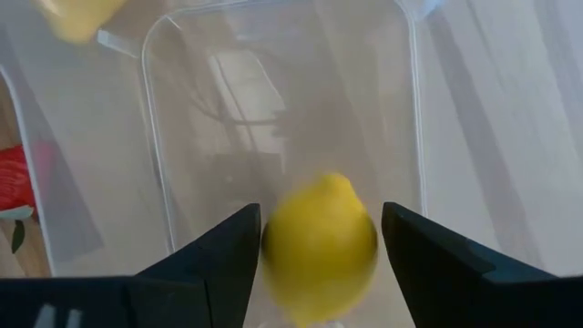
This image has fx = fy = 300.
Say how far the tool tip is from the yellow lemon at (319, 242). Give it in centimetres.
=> approximately 1.3 centimetres
